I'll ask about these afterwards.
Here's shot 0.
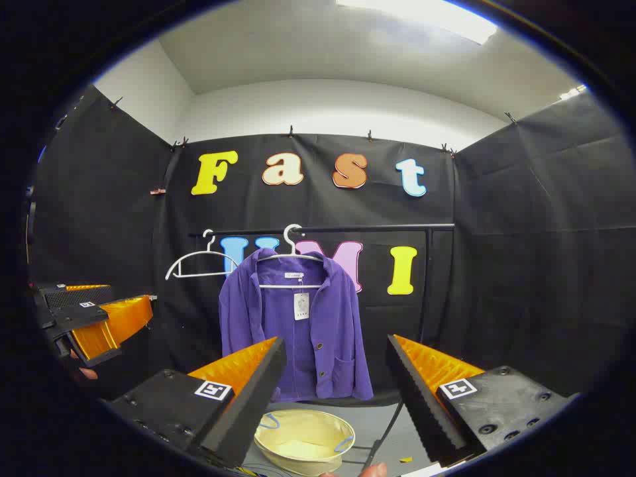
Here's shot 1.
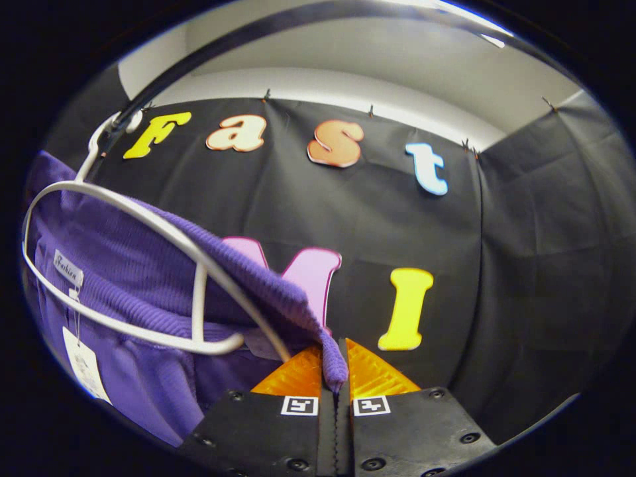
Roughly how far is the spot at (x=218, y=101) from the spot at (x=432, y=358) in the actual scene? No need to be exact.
146 cm
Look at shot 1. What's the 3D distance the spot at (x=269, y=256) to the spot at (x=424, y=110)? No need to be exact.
160 cm
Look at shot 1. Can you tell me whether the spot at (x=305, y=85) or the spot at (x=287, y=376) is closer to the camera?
the spot at (x=287, y=376)
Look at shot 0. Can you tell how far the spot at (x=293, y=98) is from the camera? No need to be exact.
141 cm
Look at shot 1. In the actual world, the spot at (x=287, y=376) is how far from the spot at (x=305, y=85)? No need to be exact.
164 cm
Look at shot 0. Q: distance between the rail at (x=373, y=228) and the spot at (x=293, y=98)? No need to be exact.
164 cm
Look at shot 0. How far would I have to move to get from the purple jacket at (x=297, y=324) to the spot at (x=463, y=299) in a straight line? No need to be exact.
97 cm
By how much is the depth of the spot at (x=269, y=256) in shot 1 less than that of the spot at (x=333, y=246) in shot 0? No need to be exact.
50 cm
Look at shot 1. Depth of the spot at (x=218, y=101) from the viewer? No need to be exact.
70 cm
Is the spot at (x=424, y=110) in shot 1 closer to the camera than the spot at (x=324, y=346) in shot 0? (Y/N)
N
